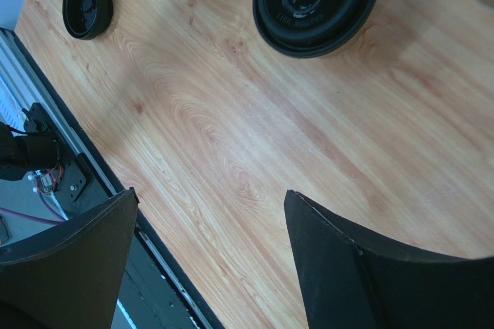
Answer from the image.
How far is the black lid at column 314, row 20 from the end of the gripper fingers? I need it in millimetres. Roughly is fine. Not visible? Then just say "not visible".

My estimate: 149 millimeters.

